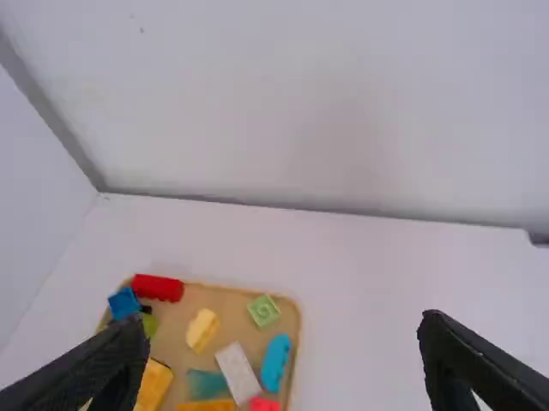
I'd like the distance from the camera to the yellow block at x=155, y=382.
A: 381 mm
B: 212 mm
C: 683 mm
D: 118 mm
A

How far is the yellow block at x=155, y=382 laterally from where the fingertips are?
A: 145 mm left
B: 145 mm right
A

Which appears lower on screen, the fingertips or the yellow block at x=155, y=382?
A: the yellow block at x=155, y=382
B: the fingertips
A

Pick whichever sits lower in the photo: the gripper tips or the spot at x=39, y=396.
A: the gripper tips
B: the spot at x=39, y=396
B

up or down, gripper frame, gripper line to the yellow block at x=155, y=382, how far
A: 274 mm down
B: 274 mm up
A

